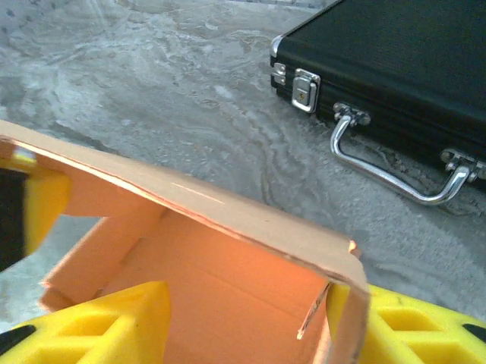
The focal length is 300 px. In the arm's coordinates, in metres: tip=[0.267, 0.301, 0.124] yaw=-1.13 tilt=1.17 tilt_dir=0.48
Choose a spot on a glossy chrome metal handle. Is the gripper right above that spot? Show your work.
Glossy chrome metal handle: at (459, 176)
Going straight down, the gripper lands at: (247, 294)
Gap right in the picture ~ 0.147 m
Gap up in the picture ~ 0.107 m
Picture right, in the arm's axes = (cos(yaw), sin(yaw)) = (cos(-1.13), sin(-1.13)) = (0.427, -0.904)
Picture up, in the arm's axes = (-sin(yaw), cos(yaw)) = (0.904, 0.427)
Move = gap right * picture right + gap up * picture up = 0.147 * (0.427, -0.904) + 0.107 * (0.904, 0.427) = (0.159, -0.087) m
Goal = tip + move = (0.267, 0.301) + (0.159, -0.087) = (0.426, 0.214) m
Length of the move = sqrt(0.159**2 + (-0.087)**2) = 0.181 m
Lined up (within 0.02 m)? 0.181 >= 0.02, so no
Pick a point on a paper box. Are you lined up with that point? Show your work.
Paper box: at (248, 268)
Going straight down, the gripper lands at: (247, 294)
Gap right in the picture ~ -0.009 m
Gap up in the picture ~ 0.056 m
Picture right, in the arm's axes = (cos(yaw), sin(yaw)) = (cos(-1.13), sin(-1.13)) = (0.427, -0.904)
Picture up, in the arm's axes = (-sin(yaw), cos(yaw)) = (0.904, 0.427)
Move = gap right * picture right + gap up * picture up = -0.009 * (0.427, -0.904) + 0.056 * (0.904, 0.427) = (0.047, 0.032) m
Goal = tip + move = (0.267, 0.301) + (0.047, 0.032) = (0.314, 0.333) m
Length of the move = sqrt(0.047**2 + 0.032**2) = 0.057 m
Lined up (within 0.02 m)? 0.057 >= 0.02, so no
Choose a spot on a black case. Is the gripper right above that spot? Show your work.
Black case: at (404, 61)
Going straight down, the gripper lands at: (247, 294)
Gap right in the picture ~ 0.131 m
Gap up in the picture ~ 0.200 m
Picture right, in the arm's axes = (cos(yaw), sin(yaw)) = (cos(-1.13), sin(-1.13)) = (0.427, -0.904)
Picture up, in the arm's axes = (-sin(yaw), cos(yaw)) = (0.904, 0.427)
Move = gap right * picture right + gap up * picture up = 0.131 * (0.427, -0.904) + 0.200 * (0.904, 0.427) = (0.237, -0.033) m
Goal = tip + move = (0.267, 0.301) + (0.237, -0.033) = (0.504, 0.268) m
Length of the move = sqrt(0.237**2 + (-0.033)**2) = 0.239 m
Lined up (within 0.02 m)? 0.239 >= 0.02, so no
